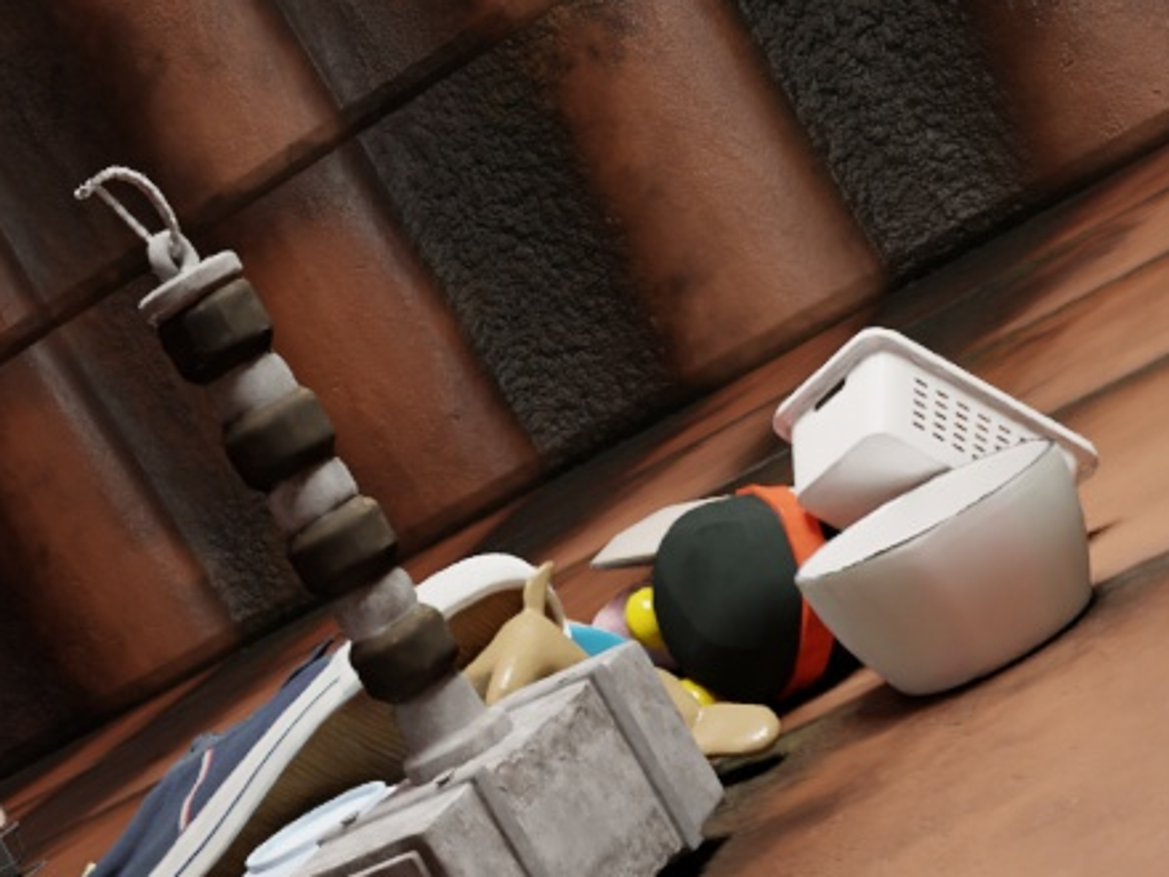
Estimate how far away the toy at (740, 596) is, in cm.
111.0
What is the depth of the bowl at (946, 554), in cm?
98.2
